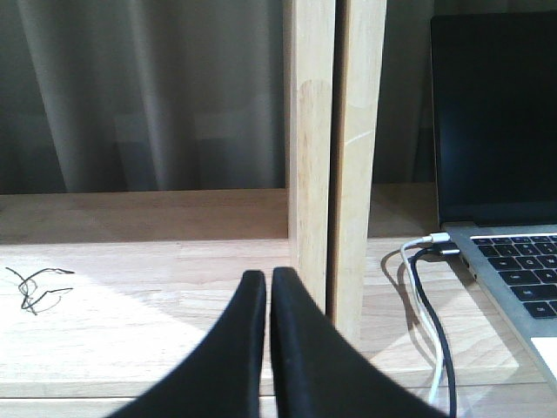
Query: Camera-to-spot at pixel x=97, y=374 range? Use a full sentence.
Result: The spot at pixel x=97, y=374 sits 30.1 cm from the camera.
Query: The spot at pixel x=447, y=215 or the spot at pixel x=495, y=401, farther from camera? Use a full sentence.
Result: Between the spot at pixel x=447, y=215 and the spot at pixel x=495, y=401, the object deeper in the scene is the spot at pixel x=447, y=215.
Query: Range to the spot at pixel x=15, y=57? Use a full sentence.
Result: As far as I can tell, the spot at pixel x=15, y=57 is 58.4 cm from the camera.
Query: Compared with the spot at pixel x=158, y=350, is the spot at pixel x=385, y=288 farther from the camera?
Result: yep
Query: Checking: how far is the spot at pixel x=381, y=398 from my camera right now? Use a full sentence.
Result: In camera coordinates, the spot at pixel x=381, y=398 has a depth of 6.1 cm.
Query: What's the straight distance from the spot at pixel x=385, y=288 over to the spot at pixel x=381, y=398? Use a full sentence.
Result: The actual distance between the spot at pixel x=385, y=288 and the spot at pixel x=381, y=398 is close to 33.2 cm.
